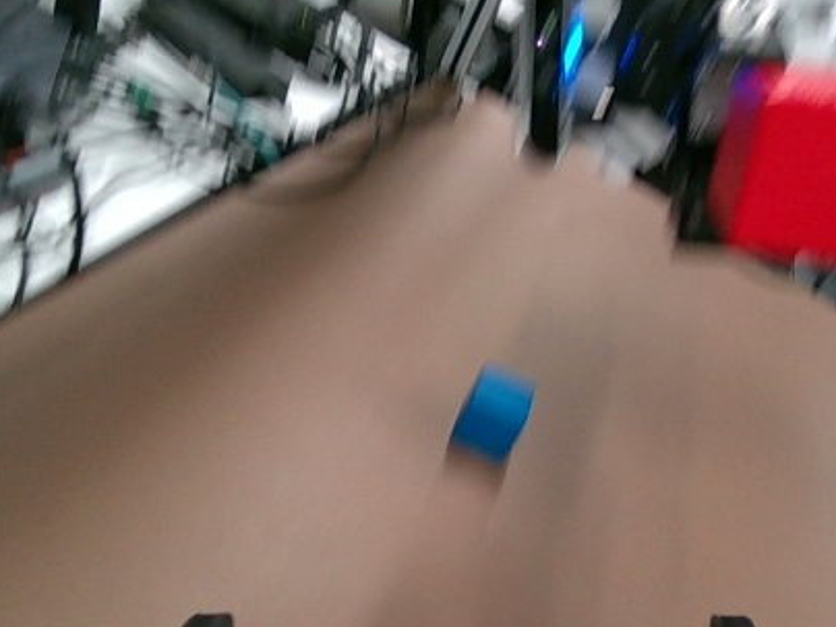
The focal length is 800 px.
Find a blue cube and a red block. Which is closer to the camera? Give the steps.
Blue cube: at (493, 416), depth ≈ 64.7 cm
Red block: at (820, 162), depth ≈ 27.5 cm
Depths: 27.5 < 64.7
Answer: red block
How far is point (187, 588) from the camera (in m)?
0.470
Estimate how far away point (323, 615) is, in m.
0.498
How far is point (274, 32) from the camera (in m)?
1.053
